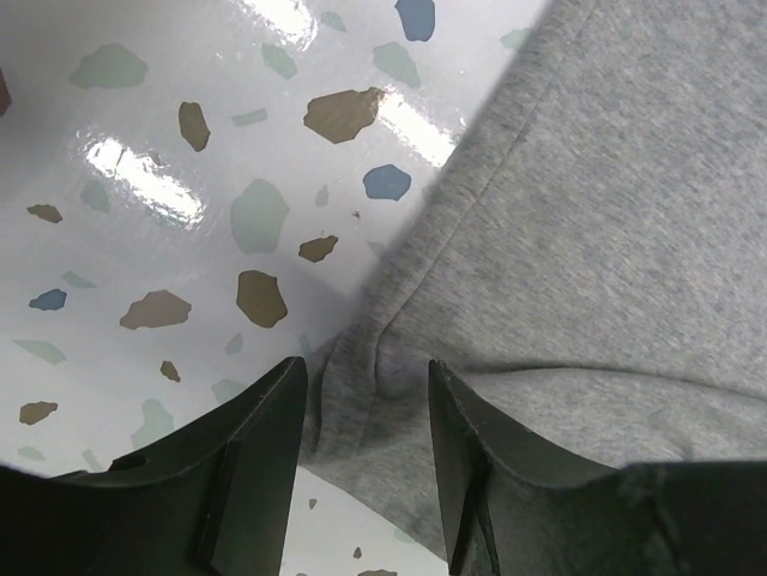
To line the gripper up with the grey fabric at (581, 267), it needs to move 8.1 centimeters right.
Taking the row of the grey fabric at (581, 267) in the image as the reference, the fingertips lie below it.
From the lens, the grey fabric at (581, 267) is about 17.8 centimeters away.
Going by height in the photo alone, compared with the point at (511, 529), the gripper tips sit higher.
